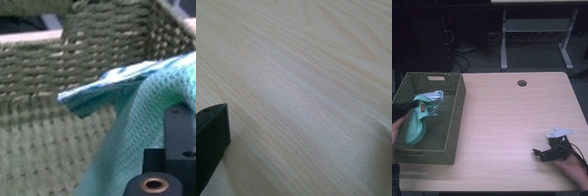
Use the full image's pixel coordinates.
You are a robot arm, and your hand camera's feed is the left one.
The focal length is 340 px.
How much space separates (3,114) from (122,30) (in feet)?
0.460

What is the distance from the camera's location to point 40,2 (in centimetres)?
30.4

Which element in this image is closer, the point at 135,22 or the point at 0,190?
the point at 0,190

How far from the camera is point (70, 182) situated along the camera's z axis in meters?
0.296

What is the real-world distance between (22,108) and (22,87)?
2.0cm

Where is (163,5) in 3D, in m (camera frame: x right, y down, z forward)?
(0.062, -0.086, 0.316)

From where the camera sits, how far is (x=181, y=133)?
88mm

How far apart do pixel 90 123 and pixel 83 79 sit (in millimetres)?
52

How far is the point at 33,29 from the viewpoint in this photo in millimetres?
1730

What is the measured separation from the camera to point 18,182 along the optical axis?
29.4 centimetres

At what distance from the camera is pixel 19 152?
1.042ft

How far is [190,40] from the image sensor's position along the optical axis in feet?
0.928

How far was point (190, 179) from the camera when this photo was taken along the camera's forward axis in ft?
0.253

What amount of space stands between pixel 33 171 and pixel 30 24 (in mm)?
1540

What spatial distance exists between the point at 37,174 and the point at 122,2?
173 millimetres

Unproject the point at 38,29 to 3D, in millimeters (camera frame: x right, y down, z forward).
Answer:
(-271, -329, 1737)

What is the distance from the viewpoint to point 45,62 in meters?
0.346

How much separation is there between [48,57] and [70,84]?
0.042 metres

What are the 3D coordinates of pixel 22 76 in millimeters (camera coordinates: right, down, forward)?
(-69, -20, 350)
